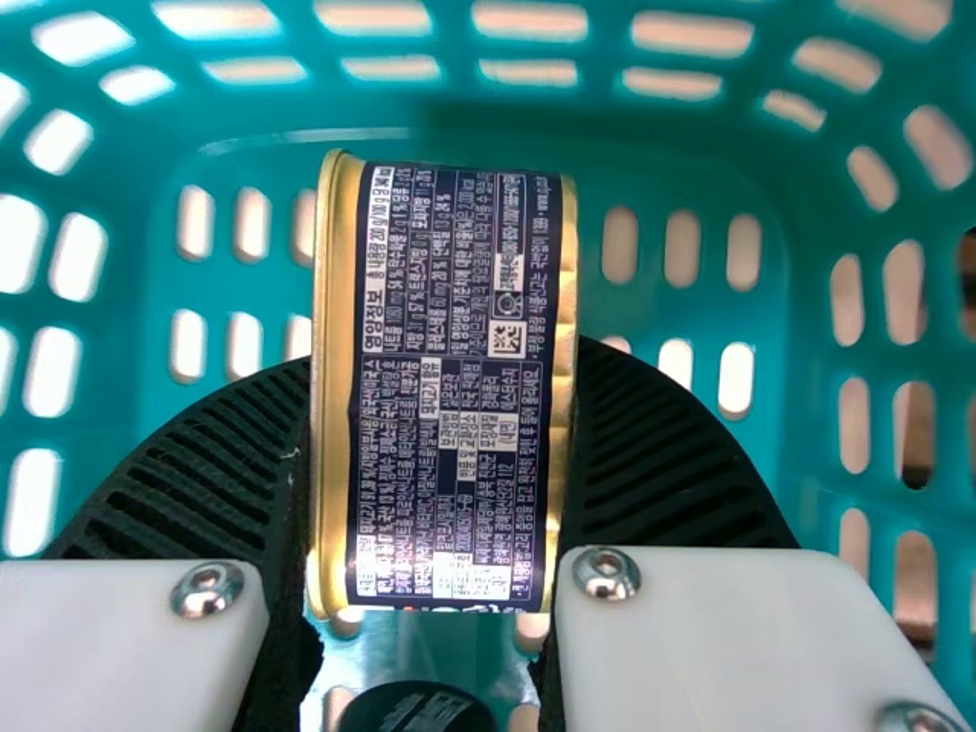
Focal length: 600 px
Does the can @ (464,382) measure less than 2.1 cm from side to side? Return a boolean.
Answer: false
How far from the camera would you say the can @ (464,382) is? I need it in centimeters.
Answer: 10.8 cm
